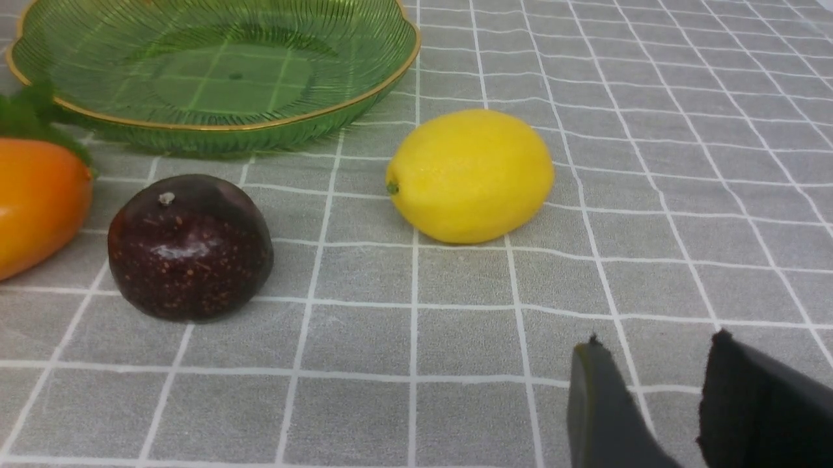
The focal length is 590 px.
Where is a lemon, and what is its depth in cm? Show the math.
Position in the image: (472, 175)
Edges: (399, 211), (543, 140)
Size in the image = sqrt((543 - 399)^2 + (211 - 140)^2) = 161 px
Actual size: about 8.1 cm
Depth = focal length * actual size / size in the image = 590 * 8.1 / 161 = 29.7 cm
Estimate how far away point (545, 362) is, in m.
0.263
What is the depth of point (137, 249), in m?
0.234
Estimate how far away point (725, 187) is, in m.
0.375
